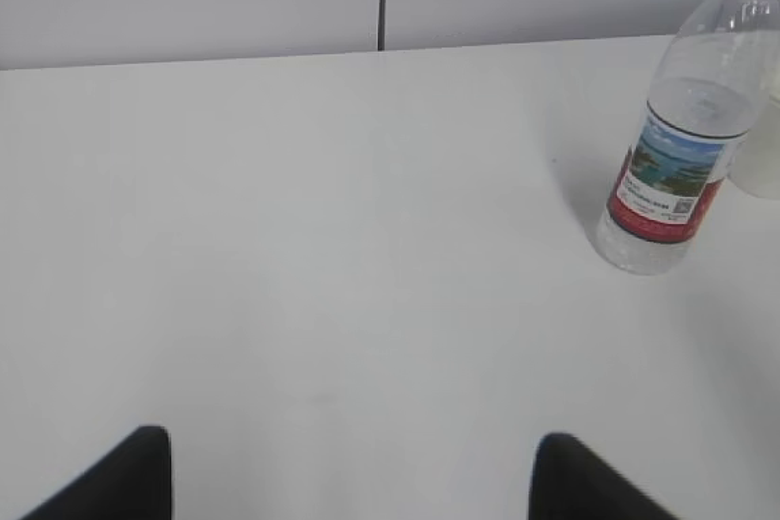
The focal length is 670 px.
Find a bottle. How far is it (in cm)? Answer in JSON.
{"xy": [712, 82], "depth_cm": 37.4}
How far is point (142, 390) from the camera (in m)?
0.410
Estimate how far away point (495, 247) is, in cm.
49.9
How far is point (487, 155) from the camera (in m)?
0.581
